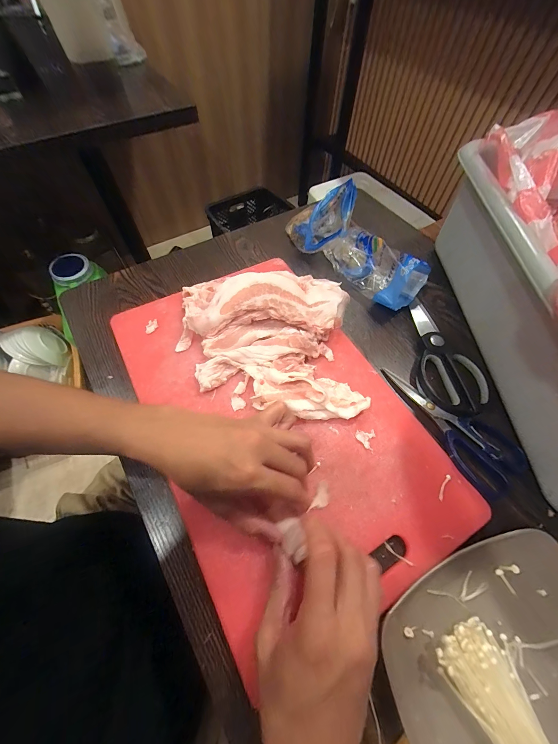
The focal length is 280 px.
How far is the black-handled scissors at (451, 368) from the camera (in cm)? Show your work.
Opposite edges: (409, 310), (489, 399)
Actual span parallel to the image plane ≈ 16.1 cm
Apparent span = sqrt((489 - 409)^2 + (399 - 310)^2) = 120 px
Distance = focal length * actual span / apparent span = 280 * 16.1 / 120 = 37.6 cm
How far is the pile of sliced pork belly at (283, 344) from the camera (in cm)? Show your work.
Opposite edges: (183, 289), (368, 408)
Actual span parallel to the image plane ≈ 26.9 cm
Apparent span = sqrt((368 - 183)^2 + (408 - 289)^2) = 220 px
Distance = focal length * actual span / apparent span = 280 * 26.9 / 220 = 34.2 cm
